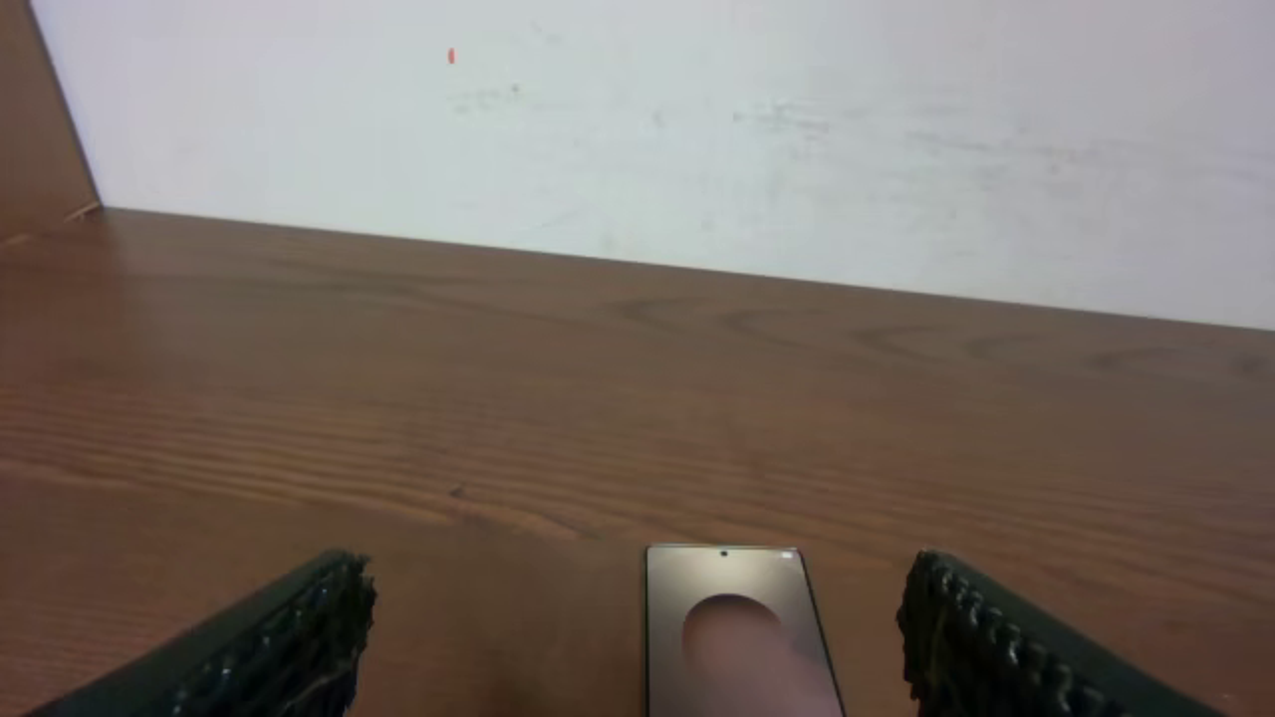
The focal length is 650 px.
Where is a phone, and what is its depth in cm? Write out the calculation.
Position in the image: (738, 650)
Endpoints: (646, 631), (821, 631)
Apparent size = 821 - 646 = 175 px
Real size: about 7.7 cm
Distance from the camera = focal length * real size / apparent size = 650 * 7.7 / 175 = 28.6 cm
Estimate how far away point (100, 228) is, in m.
0.571
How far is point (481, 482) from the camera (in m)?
0.344
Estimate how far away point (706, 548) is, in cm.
31.8
